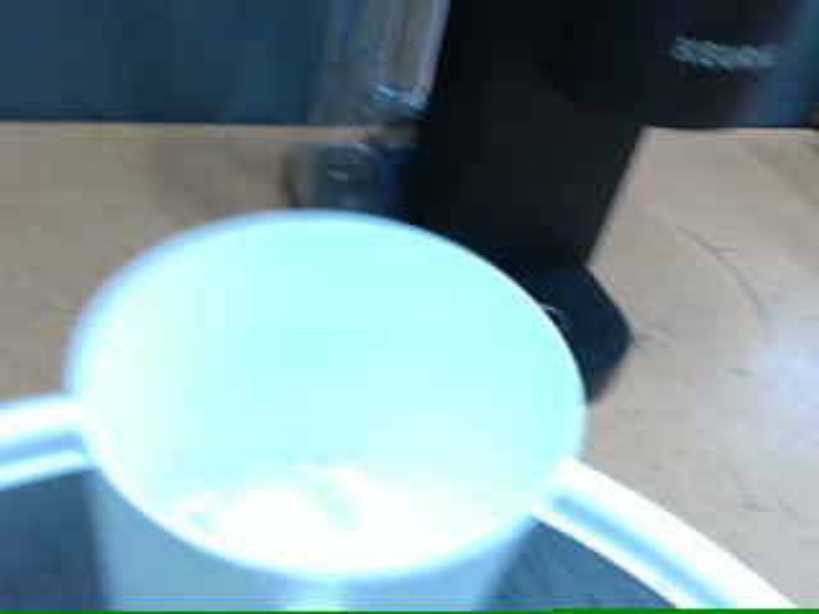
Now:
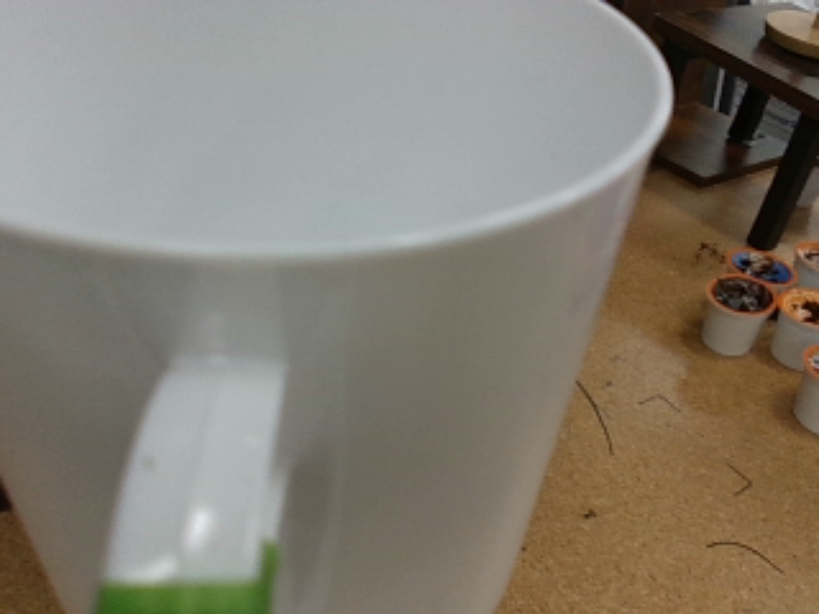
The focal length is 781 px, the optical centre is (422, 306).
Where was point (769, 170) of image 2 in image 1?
out of view
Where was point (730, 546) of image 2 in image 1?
out of view
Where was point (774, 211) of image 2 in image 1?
out of view
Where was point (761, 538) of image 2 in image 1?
out of view
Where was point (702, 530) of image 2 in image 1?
out of view
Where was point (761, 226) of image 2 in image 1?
out of view
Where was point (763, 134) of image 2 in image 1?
out of view
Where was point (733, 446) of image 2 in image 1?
out of view
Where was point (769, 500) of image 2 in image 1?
out of view
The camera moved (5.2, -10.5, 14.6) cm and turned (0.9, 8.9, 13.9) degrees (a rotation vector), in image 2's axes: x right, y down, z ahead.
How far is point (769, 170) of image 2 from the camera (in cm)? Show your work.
In image 1: out of view, so can't triangulate
Estimated depth ≈ 85.2 cm
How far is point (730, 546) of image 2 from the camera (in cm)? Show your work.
In image 1: out of view, so can't triangulate
Estimated depth ≈ 43.1 cm
